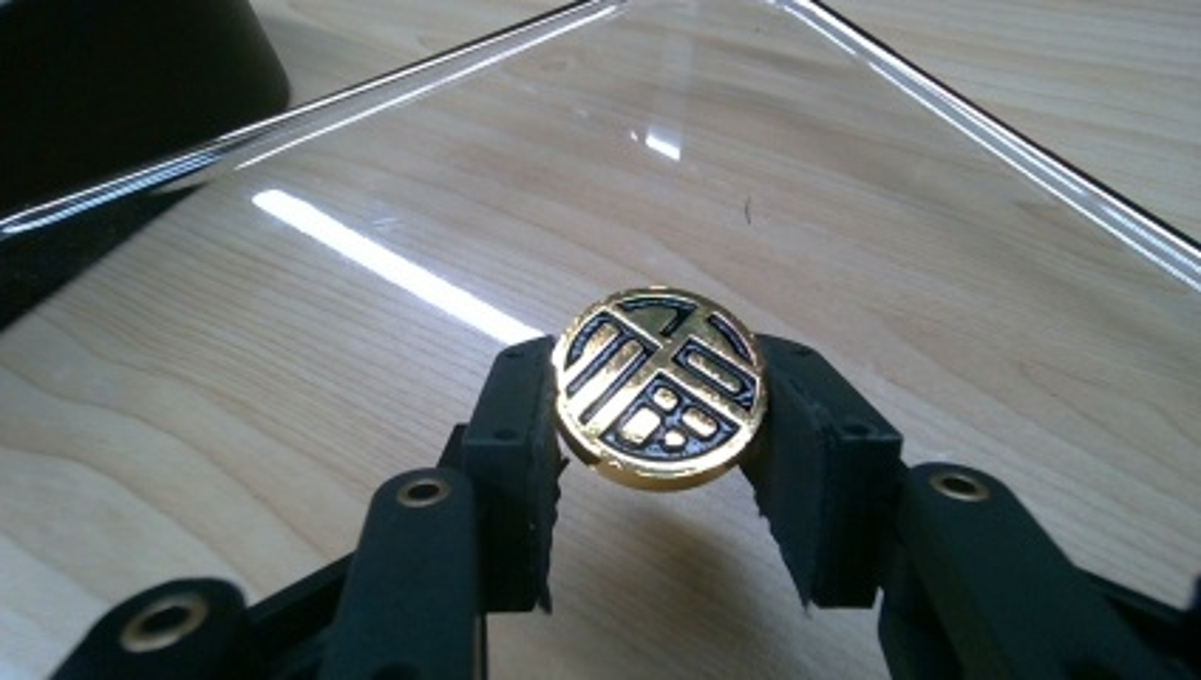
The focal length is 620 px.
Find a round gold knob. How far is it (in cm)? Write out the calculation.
Pixel: (661, 403)
Opposite edges: (558, 394), (764, 382)
Apparent span = √((764 - 558)² + (394 - 382)²) = 206 px
Physical span ≈ 3.0 cm
Distance from the camera = focal length × physical span / apparent span = 620 × 3.0 / 206 = 9.0 cm
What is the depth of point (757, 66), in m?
0.218
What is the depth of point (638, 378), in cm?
8.9
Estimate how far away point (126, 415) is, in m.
0.150
